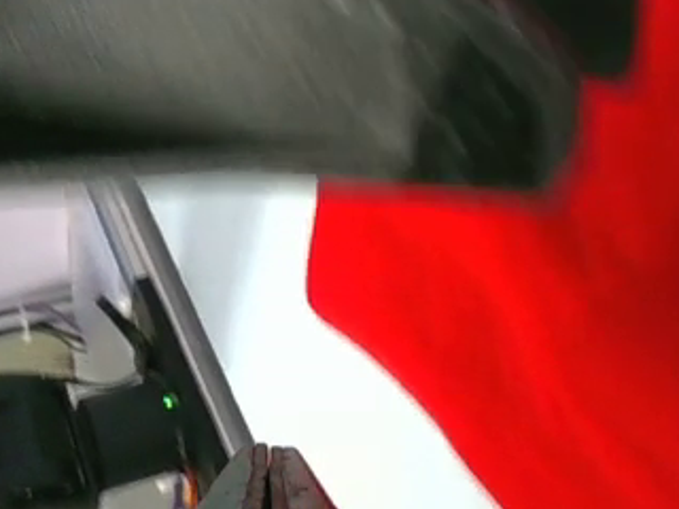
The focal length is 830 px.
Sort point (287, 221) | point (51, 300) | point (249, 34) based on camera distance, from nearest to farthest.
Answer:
point (249, 34), point (287, 221), point (51, 300)

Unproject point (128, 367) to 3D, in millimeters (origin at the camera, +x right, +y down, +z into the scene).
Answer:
(-175, 95, 652)

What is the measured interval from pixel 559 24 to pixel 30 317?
2.661 feet

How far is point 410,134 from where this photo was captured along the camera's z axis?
0.085 metres

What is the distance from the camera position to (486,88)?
0.258ft

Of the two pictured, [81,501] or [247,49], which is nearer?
[247,49]

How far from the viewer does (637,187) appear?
0.612 ft

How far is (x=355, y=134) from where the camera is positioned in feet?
0.286

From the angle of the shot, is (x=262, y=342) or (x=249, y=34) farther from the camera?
(x=262, y=342)

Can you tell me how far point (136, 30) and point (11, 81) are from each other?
0.020 m

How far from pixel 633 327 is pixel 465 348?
0.235 feet

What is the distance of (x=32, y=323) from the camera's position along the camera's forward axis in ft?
2.707

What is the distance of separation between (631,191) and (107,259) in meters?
0.519

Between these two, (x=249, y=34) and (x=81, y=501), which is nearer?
(x=249, y=34)

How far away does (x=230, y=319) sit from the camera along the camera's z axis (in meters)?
0.455

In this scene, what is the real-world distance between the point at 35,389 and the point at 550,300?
352 millimetres

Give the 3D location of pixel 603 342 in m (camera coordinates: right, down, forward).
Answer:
(0.065, 0.022, 0.205)

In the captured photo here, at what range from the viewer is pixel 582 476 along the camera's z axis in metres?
0.223

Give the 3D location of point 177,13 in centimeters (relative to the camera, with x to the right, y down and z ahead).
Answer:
(-1.7, -2.5, 8.5)

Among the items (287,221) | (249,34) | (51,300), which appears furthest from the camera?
(51,300)

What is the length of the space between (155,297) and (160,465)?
110mm

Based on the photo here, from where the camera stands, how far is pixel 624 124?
18.6 centimetres

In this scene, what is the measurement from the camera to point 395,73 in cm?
8.1
